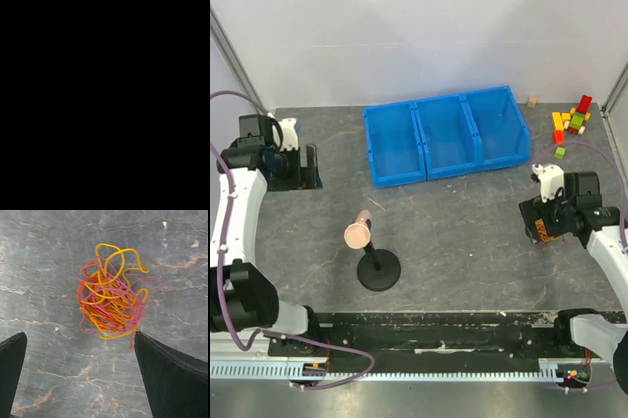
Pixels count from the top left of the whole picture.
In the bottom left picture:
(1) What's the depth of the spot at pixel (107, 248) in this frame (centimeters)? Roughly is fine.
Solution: Its depth is about 23 centimeters.
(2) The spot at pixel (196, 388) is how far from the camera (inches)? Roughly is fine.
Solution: It's 3 inches away.
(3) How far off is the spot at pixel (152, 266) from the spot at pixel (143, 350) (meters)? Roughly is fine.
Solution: Roughly 0.14 meters in a straight line.
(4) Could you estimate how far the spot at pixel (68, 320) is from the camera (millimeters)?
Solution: 245 millimeters from the camera.
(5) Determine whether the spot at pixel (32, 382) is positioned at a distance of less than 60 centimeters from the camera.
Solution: yes
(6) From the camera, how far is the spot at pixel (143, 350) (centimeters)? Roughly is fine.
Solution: 13 centimeters from the camera.
